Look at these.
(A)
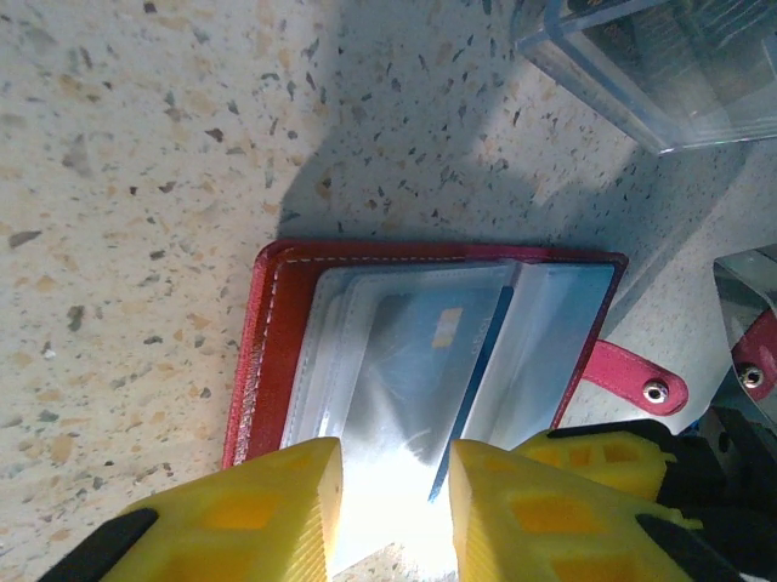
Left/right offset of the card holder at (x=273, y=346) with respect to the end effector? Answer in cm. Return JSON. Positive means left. {"left_cm": 2.3}
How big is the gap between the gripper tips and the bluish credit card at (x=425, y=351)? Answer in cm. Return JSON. {"answer_cm": 3.3}
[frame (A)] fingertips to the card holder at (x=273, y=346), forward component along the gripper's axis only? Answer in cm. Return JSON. {"answer_cm": 0.8}
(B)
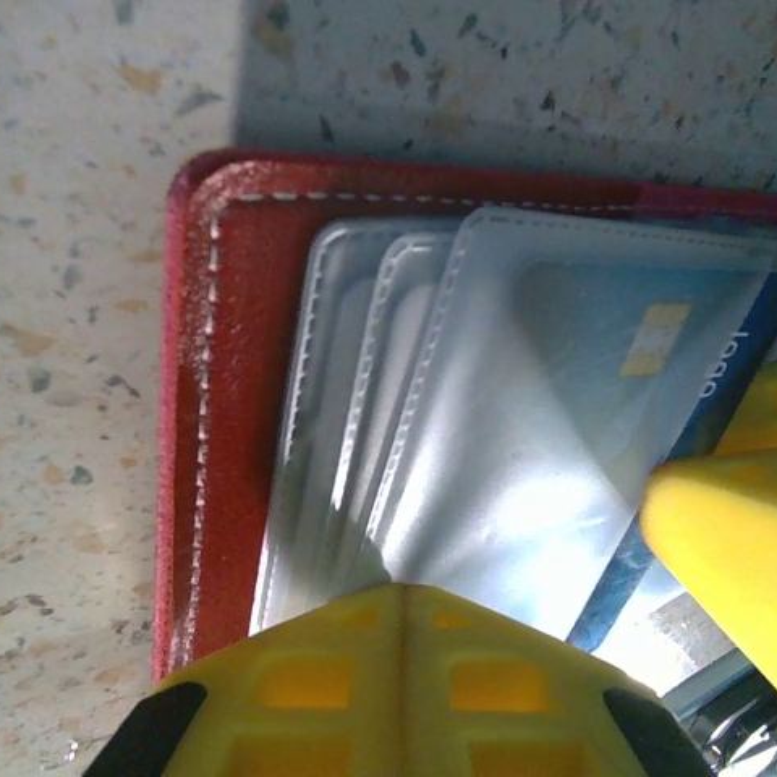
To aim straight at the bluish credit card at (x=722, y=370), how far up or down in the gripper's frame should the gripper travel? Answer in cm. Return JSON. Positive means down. {"down_cm": -2.8}
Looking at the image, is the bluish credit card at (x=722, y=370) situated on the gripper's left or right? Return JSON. {"answer": "right"}
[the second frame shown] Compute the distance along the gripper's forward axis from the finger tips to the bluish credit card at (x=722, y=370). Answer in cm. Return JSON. {"answer_cm": 2.8}
